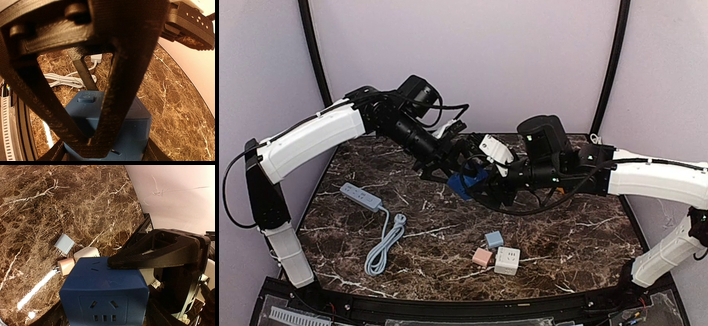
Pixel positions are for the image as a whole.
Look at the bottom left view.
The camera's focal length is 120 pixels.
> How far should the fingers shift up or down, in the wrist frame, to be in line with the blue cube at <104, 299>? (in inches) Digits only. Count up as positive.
1.1
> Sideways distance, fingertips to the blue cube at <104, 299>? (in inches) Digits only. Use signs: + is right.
-0.1
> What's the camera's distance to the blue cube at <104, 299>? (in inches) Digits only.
2.7
